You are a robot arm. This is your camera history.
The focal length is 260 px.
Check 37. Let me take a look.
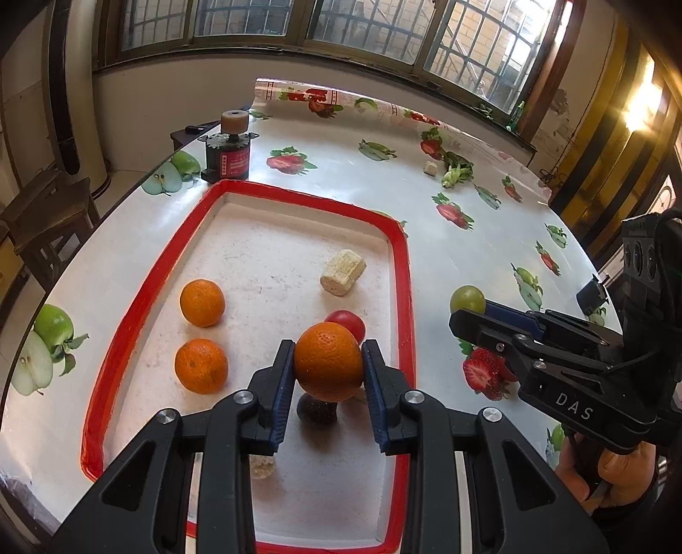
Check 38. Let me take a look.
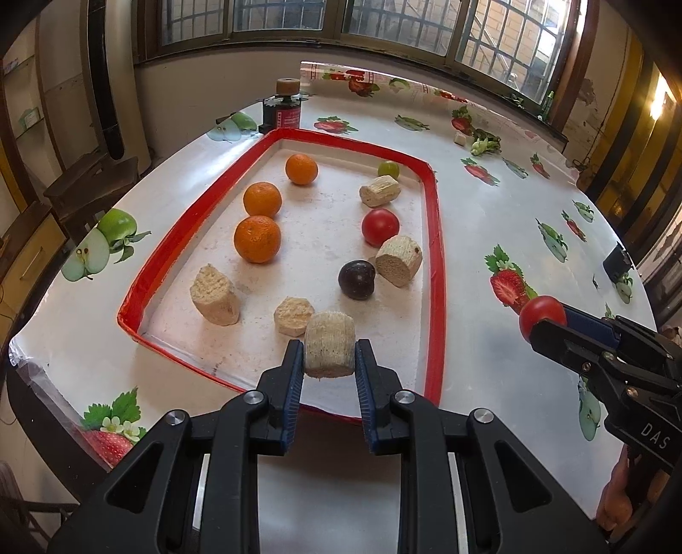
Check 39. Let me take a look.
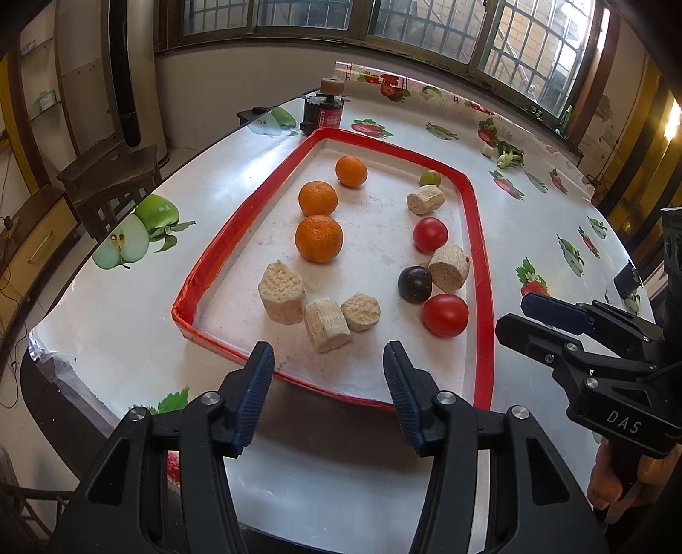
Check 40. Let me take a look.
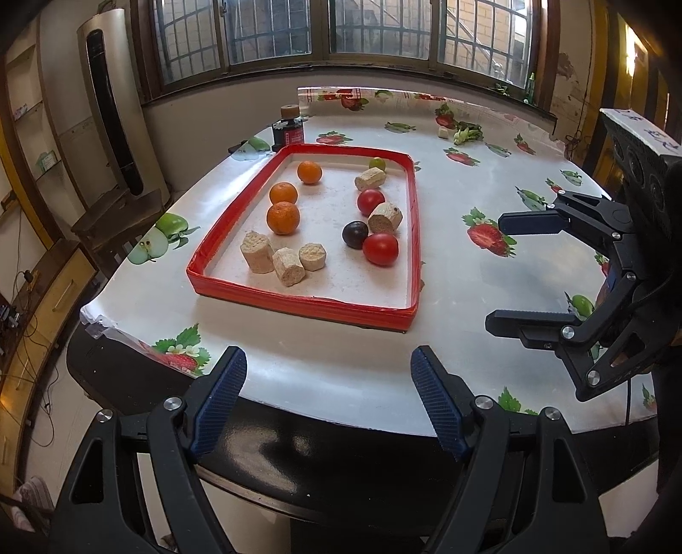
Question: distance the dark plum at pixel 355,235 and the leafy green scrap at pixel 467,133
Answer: 0.502 m

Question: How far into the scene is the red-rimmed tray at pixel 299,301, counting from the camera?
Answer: 0.194 m

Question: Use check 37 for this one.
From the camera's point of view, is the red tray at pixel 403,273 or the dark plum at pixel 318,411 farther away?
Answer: the red tray

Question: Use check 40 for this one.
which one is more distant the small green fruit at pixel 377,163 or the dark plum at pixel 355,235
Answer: the small green fruit

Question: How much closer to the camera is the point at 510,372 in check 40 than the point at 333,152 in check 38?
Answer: 0.140 m

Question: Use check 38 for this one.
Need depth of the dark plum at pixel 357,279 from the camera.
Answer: 0.179 m

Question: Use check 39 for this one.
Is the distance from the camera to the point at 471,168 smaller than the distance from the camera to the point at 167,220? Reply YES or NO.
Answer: NO

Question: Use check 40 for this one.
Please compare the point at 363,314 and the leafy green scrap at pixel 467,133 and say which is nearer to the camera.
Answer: the point at 363,314

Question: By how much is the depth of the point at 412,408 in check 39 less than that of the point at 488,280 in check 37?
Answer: 0.226 m

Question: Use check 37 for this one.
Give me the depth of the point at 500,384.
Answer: 0.209 m

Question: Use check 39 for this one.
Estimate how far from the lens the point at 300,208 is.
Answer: 0.227 m

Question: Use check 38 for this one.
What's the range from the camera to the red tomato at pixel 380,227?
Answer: 0.210 m

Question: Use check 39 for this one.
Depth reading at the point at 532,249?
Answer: 0.275 m

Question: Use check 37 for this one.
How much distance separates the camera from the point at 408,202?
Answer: 0.363 m

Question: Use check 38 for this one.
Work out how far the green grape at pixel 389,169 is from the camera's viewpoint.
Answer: 0.279 m

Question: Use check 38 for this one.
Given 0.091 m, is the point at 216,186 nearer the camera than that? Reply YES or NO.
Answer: NO

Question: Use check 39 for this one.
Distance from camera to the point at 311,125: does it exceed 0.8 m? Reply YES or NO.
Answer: NO

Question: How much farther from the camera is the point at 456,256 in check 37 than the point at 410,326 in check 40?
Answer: 0.102 m

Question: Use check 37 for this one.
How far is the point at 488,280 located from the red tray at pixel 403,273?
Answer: 0.156 m

